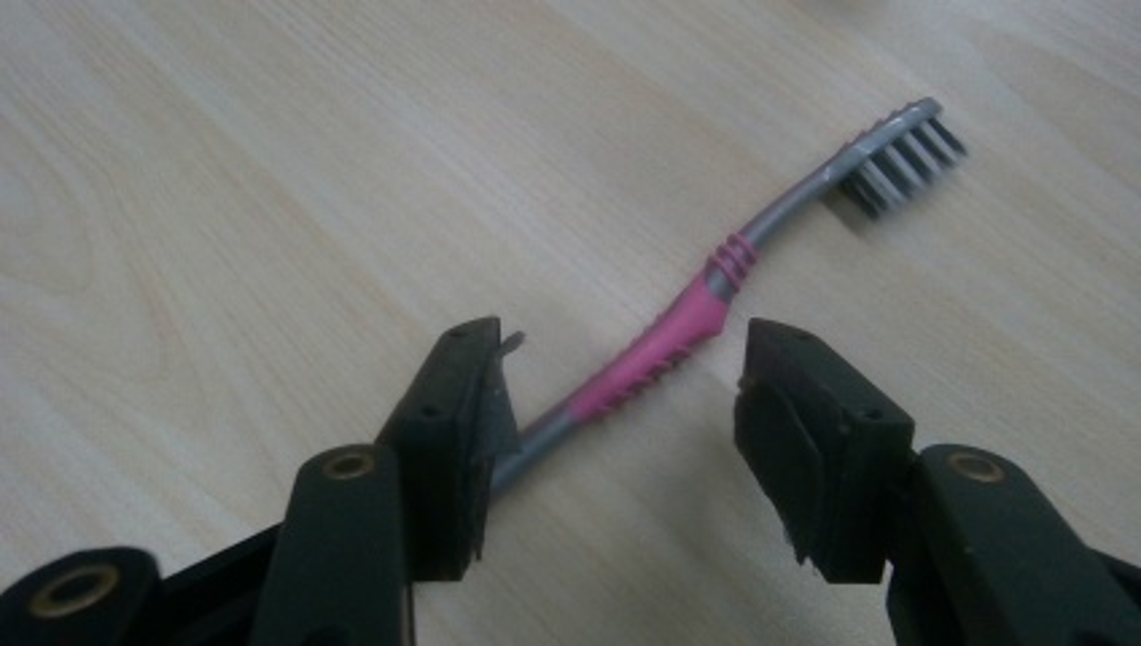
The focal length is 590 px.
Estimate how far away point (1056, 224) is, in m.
0.13
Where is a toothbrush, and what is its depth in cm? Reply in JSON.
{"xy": [897, 157], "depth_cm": 13.2}
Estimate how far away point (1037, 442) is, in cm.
11.9
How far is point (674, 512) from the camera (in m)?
0.12
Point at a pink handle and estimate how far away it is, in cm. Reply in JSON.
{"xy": [690, 321], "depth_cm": 12.2}
